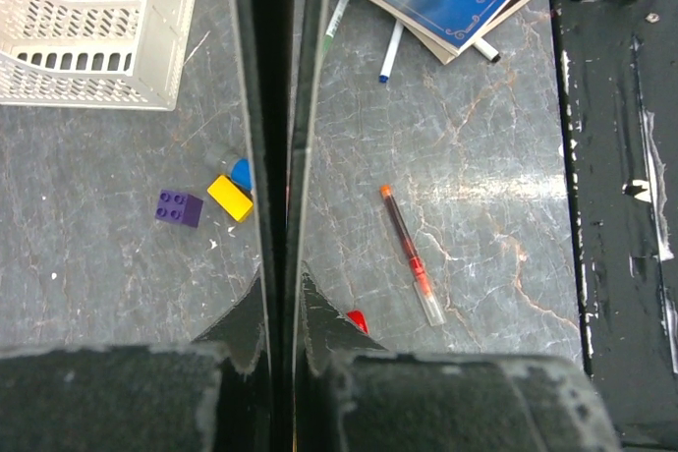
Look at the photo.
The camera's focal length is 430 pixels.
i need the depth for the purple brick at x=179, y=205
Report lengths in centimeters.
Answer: Approximately 43.5 cm.
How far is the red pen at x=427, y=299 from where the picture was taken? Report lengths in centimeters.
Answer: Approximately 39.8 cm.
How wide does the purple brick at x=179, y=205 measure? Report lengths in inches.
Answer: Maybe 1.7 in.
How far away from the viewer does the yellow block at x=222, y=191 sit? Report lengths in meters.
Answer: 0.453 m.
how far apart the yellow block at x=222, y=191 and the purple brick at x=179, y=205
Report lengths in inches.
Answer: My estimate is 1.9 in.
